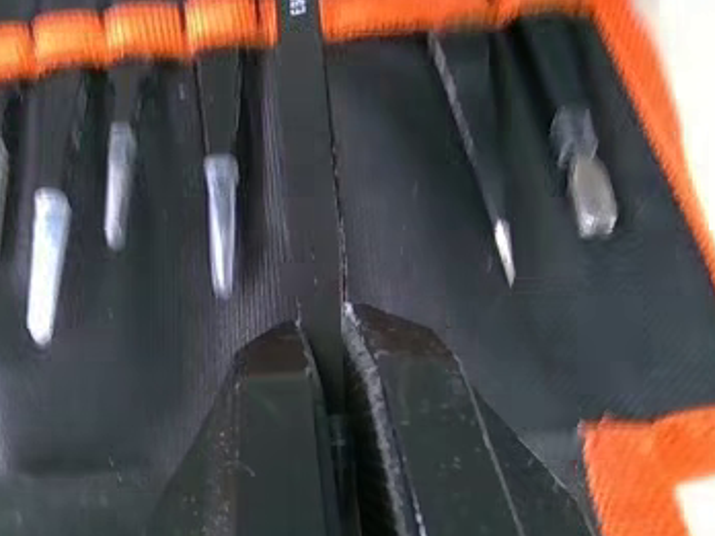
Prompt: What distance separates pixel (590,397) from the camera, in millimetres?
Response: It's about 139 millimetres away.

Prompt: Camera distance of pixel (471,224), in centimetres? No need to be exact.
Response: Depth: 15 centimetres.

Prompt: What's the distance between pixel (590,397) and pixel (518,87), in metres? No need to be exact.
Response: Roughly 0.06 metres.

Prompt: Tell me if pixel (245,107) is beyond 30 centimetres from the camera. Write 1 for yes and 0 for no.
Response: 0

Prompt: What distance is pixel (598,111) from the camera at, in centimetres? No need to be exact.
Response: I'd say 16 centimetres.

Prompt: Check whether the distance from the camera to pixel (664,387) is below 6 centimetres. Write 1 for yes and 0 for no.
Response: 0

